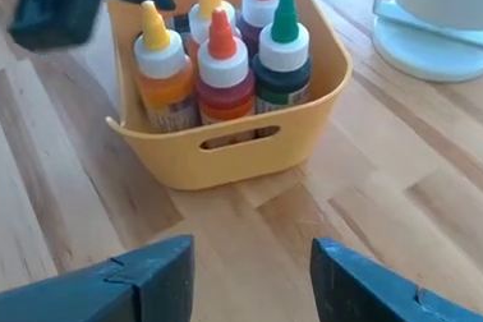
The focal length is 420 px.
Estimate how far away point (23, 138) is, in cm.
33.4
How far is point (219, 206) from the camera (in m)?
0.286
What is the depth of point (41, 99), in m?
0.357
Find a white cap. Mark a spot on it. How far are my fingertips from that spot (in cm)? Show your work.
Where the fingertips would meet: pixel (258, 255), depth ≈ 10.9 cm
White cap: pixel (283, 58), depth ≈ 22.6 cm
Ahead = object depth - fingertip depth = 22.6 - 10.9 = 11.7 cm
Right of the fingertips ≈ 2.5 cm
Down from the fingertips ≈ -8.7 cm
Distance = √(ahead² + right² + down²) = √(11.7² + 2.5² + (-8.7)²) = 14.8 cm
